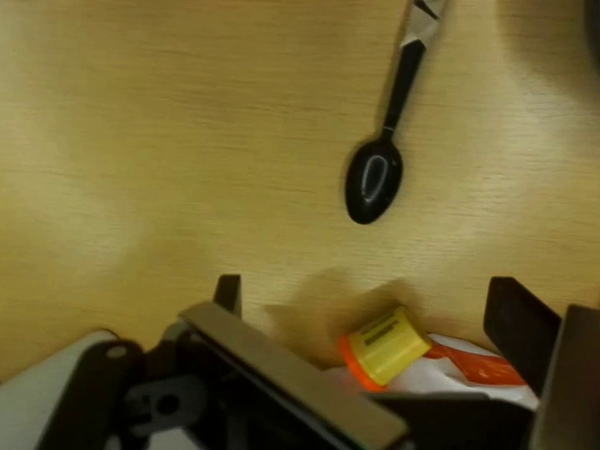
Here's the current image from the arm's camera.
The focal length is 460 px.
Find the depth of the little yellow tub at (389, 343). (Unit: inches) 13.4 inches
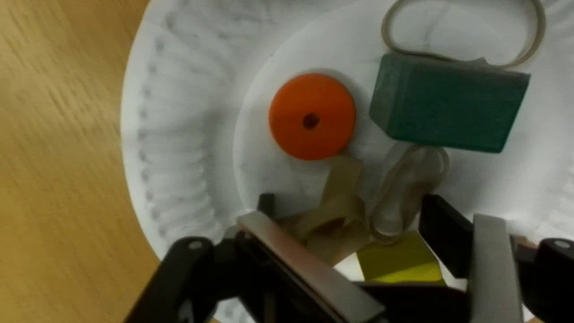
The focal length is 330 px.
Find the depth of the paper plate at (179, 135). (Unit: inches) 5.8 inches
